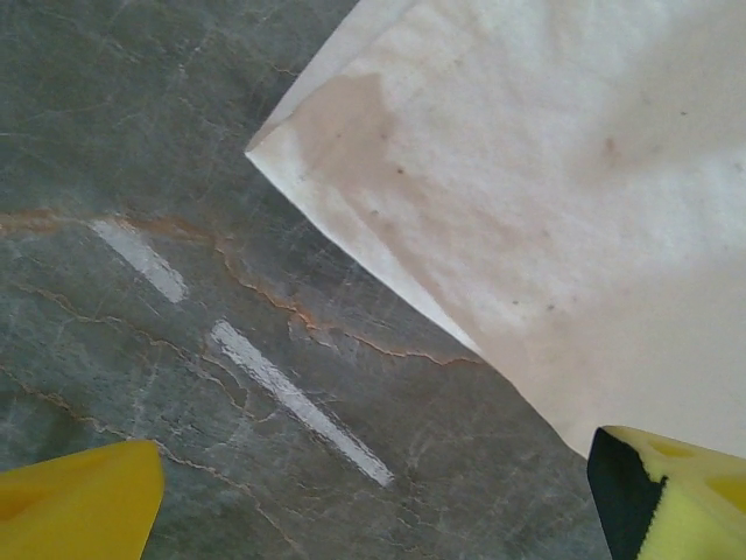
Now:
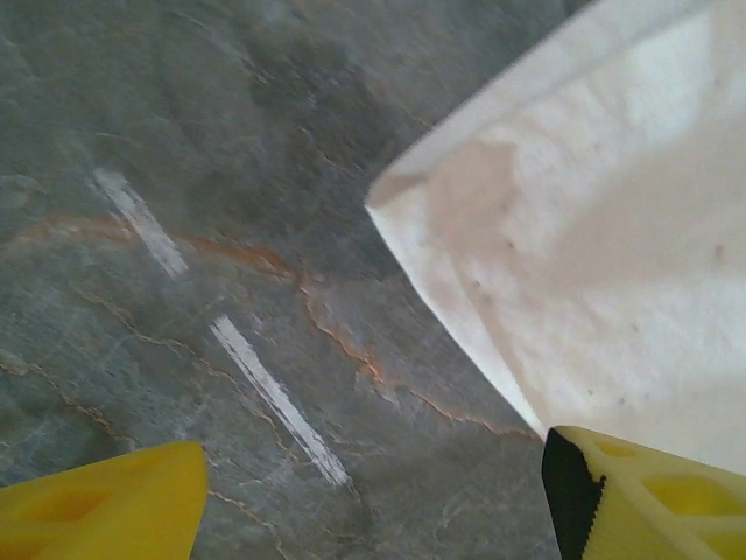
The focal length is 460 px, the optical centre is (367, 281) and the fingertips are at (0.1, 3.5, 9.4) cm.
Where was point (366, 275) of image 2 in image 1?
[273, 226]
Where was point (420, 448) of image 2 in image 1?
[369, 390]
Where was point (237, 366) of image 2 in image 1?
[175, 333]
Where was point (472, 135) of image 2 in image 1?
[335, 72]
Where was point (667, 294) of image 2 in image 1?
[570, 195]
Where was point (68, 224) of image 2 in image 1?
out of view
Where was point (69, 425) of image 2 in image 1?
[34, 413]
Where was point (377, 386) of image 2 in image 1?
[311, 333]
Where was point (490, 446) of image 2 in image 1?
[438, 378]
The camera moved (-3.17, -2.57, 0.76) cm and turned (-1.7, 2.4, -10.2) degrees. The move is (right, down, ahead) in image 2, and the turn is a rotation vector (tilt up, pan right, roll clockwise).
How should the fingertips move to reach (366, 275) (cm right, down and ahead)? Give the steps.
Match in image 1: (273, 226)
Lens distortion: small
With the camera's turn undone = (273, 226) rotated by (1.7, -2.4, 10.2) degrees = (265, 194)
Shift in x = 265 - 366 = -101 px
Pixels from centre = 265 - 367 = -102 px
Depth = (focal length * move right - pixels from centre * move ahead) / shift = (460 * (-3.17) - (-102) * 0.76) / (-101) = (-1458.2 - (-77.52)) / (-101) = -1380.68 / (-101) = 13.7 cm
Right of the camera = (x - centre x) * depth / focal length = (366 - 367) * 13.7 / 460 = 0.0 cm
Down from the camera = (y - centre y) * depth / focal length = (275 - 281) * 13.7 / 460 = -0.2 cm
Offset = (right, down, depth) - fingertips = (0.0, -0.2, 13.7) - (0.1, 3.5, 9.4) = (-0.1, -3.7, 4.3) cm
Would the fingertips close on that exact spot? no
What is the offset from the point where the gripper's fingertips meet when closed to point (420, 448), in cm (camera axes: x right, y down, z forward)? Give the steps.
Match in image 1: (369, 390)
Lens distortion: small
With the camera's turn undone = (369, 390) rotated by (1.7, -2.4, 10.2) degrees = (332, 373)
Shift in x = 332 - 420 = -88 px
Pixels from centre = 332 - 367 = -35 px
Depth = (focal length * move right - pixels from centre * move ahead) / shift = (460 * (-3.17) - (-35) * 0.76) / (-88) = (-1458.2 - (-26.6)) / (-88) = -1431.6 / (-88) = 16.3 cm
Right of the camera = (x - centre x) * depth / focal length = (420 - 367) * 16.3 / 460 = 1.9 cm
Down from the camera = (y - centre y) * depth / focal length = (448 - 281) * 16.3 / 460 = 5.9 cm
Offset = (right, down, depth) - fingertips = (1.9, 5.9, 16.3) - (0.1, 3.5, 9.4) = (1.8, 2.4, 6.9) cm
Would the fingertips close on that exact spot? no
